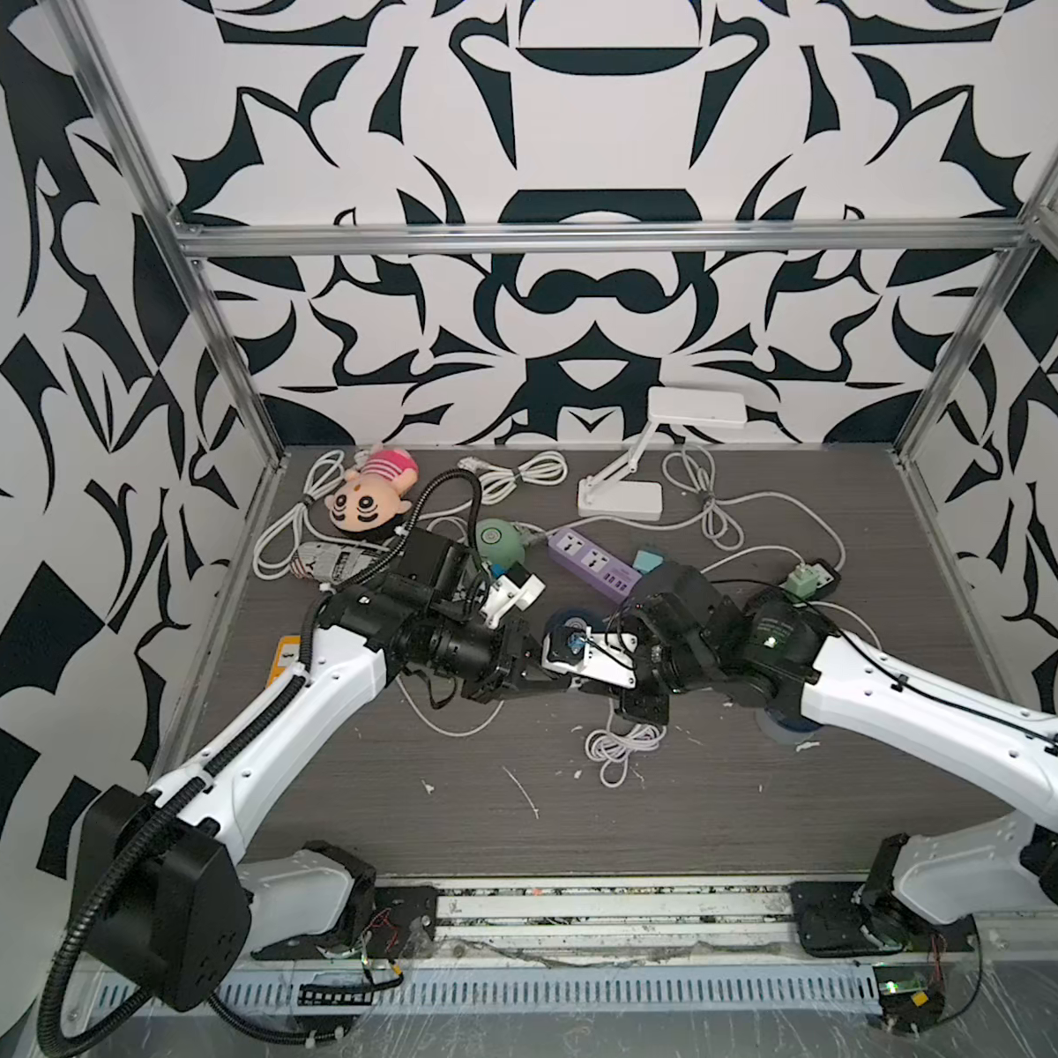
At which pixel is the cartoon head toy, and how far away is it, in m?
(378, 482), 1.068 m
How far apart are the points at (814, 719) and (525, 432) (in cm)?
83.7
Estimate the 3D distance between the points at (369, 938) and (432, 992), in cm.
8.8
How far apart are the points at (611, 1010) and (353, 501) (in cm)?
73.9
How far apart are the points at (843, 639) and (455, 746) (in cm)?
55.5
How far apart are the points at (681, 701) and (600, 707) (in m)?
0.11
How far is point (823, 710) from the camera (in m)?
0.51
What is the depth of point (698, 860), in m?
0.80
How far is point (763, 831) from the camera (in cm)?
82.8
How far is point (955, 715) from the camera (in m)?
0.47
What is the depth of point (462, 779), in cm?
86.0
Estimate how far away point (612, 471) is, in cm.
108.6
